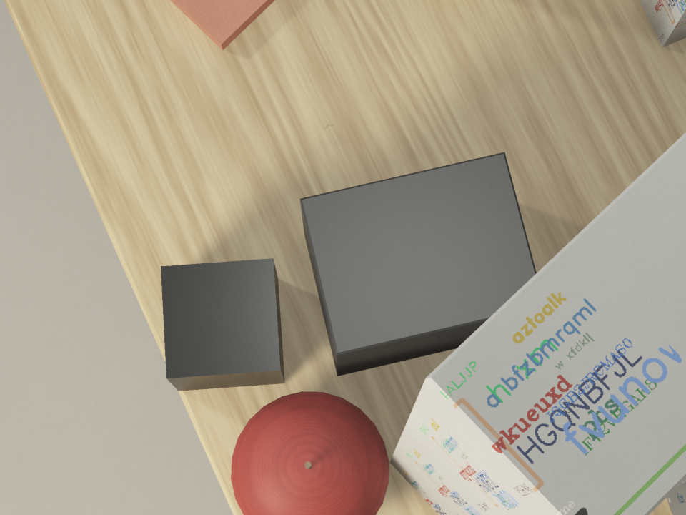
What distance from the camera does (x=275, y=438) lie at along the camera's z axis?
23.72 inches

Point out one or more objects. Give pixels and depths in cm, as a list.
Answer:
- box (415, 260): 60.3 cm

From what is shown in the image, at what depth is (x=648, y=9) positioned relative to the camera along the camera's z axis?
27.07 inches

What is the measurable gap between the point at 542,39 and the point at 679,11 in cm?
6.6

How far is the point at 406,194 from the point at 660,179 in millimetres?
246

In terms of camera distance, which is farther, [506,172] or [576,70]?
[576,70]

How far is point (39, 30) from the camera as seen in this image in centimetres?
69.3

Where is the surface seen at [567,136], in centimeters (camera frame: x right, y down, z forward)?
(9.9, -5.3, 68.3)

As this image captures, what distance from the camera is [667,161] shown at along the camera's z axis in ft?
1.208

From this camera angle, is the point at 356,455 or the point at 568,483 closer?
the point at 568,483

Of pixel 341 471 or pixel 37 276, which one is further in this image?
pixel 37 276

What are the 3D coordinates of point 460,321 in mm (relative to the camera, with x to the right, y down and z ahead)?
(45, 25, 598)

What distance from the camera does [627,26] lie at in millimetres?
693

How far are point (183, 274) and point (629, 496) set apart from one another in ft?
1.000

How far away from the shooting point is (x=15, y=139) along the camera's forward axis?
138.1cm

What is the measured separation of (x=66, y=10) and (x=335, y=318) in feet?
0.671

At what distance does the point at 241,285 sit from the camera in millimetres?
624

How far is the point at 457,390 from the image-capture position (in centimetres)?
35.8
